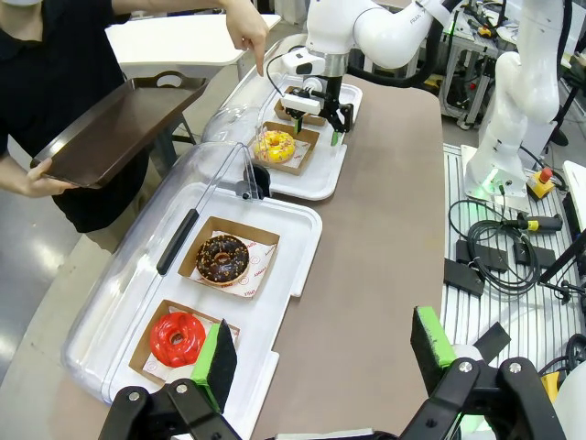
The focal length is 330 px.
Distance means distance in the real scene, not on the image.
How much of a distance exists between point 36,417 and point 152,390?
1.335m

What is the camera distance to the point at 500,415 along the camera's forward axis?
87 millimetres

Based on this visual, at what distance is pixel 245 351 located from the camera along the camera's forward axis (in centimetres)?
48.2

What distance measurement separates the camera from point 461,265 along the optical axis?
72.2 centimetres

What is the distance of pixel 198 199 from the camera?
43.5 cm

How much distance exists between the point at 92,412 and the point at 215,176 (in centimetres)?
44.0

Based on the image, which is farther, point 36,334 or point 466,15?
point 466,15

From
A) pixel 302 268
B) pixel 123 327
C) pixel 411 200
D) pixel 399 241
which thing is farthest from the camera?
pixel 411 200

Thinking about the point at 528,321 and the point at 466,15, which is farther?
the point at 466,15

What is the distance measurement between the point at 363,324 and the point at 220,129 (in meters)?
0.395

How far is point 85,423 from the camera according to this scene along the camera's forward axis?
0.402m

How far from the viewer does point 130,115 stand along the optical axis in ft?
1.723

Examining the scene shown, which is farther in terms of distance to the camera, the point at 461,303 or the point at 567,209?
the point at 567,209

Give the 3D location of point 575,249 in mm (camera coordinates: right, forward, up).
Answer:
(581, 502, -51)

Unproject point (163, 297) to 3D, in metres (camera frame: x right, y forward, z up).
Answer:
(-0.222, 0.536, -0.125)

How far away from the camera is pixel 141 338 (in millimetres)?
468

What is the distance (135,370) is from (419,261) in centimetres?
52.2

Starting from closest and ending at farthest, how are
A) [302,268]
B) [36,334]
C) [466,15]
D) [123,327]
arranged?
[123,327] < [302,268] < [36,334] < [466,15]

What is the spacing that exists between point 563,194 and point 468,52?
1913mm

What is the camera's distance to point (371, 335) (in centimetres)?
50.7

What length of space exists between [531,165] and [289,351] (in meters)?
2.295

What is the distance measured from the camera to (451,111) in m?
2.246

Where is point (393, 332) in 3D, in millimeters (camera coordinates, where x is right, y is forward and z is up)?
(165, 508, -175)
